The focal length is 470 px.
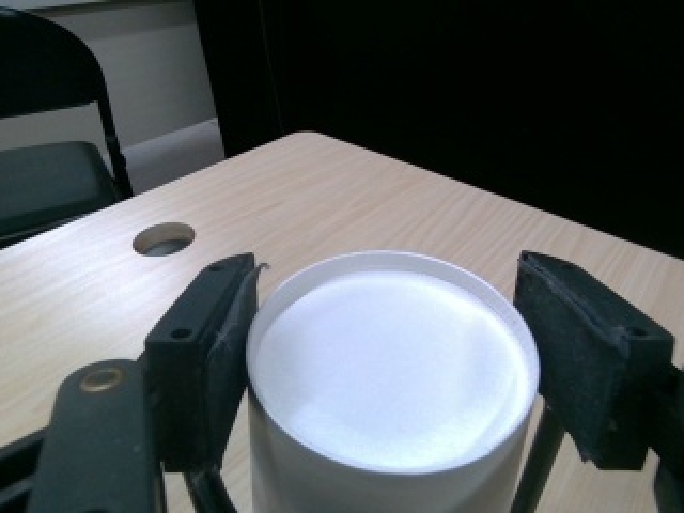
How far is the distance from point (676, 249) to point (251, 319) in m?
1.09

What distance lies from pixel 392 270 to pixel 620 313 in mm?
44

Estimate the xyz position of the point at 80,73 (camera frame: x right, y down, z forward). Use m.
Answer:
(-0.432, -0.302, 0.761)

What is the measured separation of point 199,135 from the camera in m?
1.70

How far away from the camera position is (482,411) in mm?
76

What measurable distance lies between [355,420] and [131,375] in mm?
35

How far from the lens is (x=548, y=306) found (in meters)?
0.09

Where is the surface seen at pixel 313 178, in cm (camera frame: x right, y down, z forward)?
(-2.9, -7.9, 47.1)

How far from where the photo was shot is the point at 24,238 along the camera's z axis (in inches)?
33.46

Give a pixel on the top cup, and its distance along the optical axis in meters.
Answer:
[392, 364], 0.083 meters

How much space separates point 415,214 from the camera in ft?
1.36

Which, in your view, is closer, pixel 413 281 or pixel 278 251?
pixel 413 281

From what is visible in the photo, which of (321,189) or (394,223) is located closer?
(394,223)

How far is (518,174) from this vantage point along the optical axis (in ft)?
3.55

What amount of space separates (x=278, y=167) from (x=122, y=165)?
1.991 ft

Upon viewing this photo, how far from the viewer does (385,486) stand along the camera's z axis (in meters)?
0.07

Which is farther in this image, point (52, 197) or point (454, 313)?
point (52, 197)

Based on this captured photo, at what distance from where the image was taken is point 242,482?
220 millimetres
